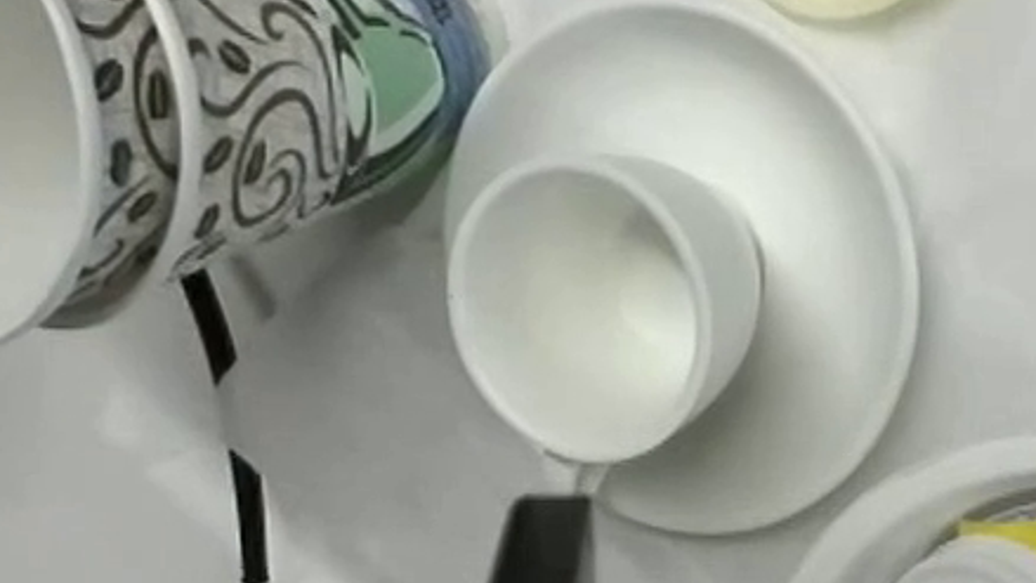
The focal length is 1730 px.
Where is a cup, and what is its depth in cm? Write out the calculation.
Location: (605, 249)
Edges: (449, 310), (756, 310)
Size in pixels = 756 - 449 = 307 px
Real size ~ 6.1 cm
Distance from the camera = focal length * real size / size in pixels = 1730 * 6.1 / 307 = 34.4 cm
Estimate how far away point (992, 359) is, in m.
0.35
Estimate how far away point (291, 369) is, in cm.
44.0
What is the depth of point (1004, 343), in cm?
35.2
